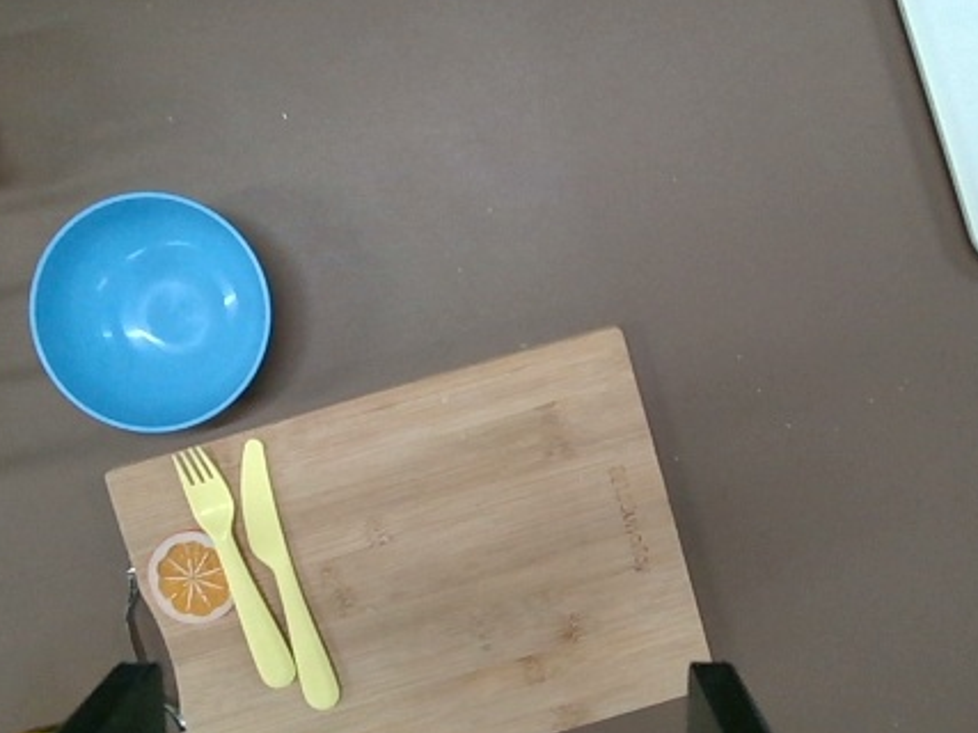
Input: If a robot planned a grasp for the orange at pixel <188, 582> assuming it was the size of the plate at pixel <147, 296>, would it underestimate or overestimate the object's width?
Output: overestimate
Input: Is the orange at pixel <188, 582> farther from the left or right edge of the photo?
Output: right
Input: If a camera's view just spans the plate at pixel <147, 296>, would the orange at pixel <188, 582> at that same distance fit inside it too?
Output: yes
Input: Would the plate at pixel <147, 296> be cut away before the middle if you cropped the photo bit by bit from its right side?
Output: no
